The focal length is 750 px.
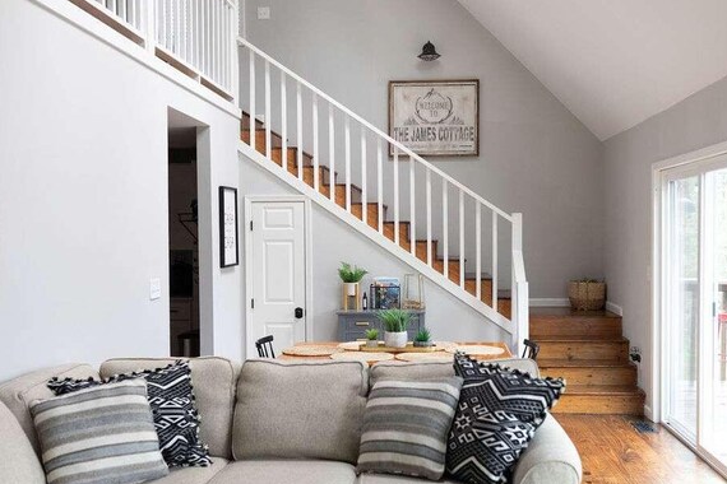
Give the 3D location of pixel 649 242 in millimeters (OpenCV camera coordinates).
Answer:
(2367, 5, 6172)

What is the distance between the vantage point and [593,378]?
662 centimetres

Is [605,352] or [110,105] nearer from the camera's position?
[110,105]

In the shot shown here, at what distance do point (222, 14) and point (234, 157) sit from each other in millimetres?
1201

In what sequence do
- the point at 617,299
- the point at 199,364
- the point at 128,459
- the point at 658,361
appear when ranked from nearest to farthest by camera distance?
the point at 128,459 → the point at 199,364 → the point at 658,361 → the point at 617,299

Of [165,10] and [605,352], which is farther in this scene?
[605,352]

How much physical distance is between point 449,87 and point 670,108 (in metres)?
3.05

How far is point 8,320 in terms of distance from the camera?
3.09 m

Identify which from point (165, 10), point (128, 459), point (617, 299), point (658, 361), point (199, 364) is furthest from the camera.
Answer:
point (617, 299)

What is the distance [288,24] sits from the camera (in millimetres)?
8424

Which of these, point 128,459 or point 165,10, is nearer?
point 128,459

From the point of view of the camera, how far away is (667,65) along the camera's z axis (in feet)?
16.4

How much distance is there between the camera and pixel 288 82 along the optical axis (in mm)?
8321

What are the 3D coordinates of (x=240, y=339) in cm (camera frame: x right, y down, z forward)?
(-110, 87, 673)

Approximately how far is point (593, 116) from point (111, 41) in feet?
16.5

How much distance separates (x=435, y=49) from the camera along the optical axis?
823cm

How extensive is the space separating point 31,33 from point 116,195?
1.08 meters

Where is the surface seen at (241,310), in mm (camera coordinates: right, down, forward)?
(-1107, 621, 6854)

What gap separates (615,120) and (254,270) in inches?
143

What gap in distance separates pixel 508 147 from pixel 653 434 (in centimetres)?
362

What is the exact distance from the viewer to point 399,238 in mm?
6972

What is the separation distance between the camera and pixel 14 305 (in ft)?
10.3

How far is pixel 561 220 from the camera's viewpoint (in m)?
8.21
